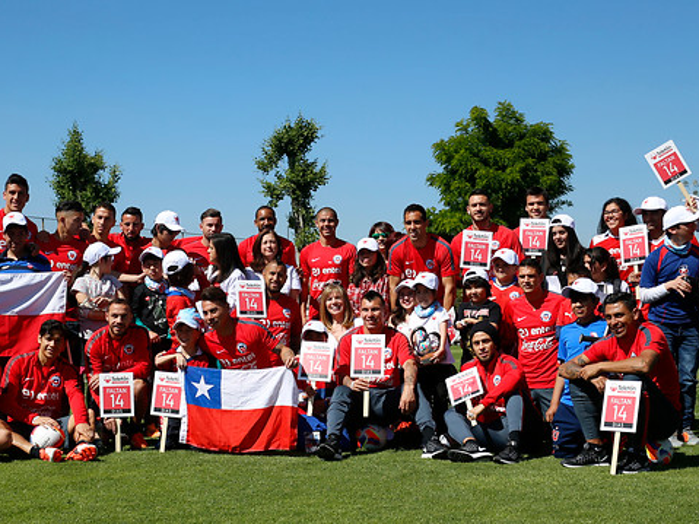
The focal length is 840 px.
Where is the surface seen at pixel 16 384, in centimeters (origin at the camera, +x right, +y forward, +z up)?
(-313, 780, -115)

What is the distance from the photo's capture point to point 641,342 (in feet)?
23.1

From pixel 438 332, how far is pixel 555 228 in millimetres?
1977

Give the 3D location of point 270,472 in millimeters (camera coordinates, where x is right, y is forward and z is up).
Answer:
(-653, 6947, -1741)

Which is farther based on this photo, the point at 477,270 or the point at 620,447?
the point at 477,270

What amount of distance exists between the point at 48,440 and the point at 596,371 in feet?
15.8

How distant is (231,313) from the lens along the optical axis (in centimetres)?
872

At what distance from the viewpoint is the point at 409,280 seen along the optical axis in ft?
28.3

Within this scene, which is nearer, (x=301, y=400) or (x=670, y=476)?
(x=670, y=476)

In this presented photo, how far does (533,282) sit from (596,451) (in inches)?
69.9

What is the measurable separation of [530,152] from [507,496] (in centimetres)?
4410

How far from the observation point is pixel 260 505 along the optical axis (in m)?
5.64

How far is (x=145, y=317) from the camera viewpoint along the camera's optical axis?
29.3 ft

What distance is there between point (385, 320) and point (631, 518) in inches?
170

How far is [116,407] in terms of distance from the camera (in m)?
7.90

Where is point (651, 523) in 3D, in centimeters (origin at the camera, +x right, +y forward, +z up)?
(180, 508, -156)

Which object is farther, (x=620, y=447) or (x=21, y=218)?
(x=21, y=218)

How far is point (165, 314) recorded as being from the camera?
884cm

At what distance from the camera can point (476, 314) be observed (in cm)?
821

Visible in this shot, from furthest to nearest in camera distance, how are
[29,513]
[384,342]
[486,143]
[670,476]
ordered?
1. [486,143]
2. [384,342]
3. [670,476]
4. [29,513]

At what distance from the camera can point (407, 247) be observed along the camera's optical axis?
32.3 feet

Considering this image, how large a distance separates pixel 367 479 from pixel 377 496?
0.67 meters

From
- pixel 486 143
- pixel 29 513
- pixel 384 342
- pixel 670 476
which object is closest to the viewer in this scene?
pixel 29 513
